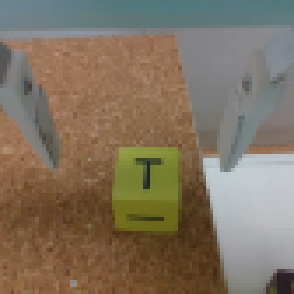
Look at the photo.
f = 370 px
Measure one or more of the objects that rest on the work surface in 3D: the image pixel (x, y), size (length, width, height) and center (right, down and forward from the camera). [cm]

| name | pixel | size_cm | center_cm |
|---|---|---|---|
| yellow letter cube | [148, 180] | [3.5, 3.4, 3.5] | [0.1, 2.5, 20.7] |

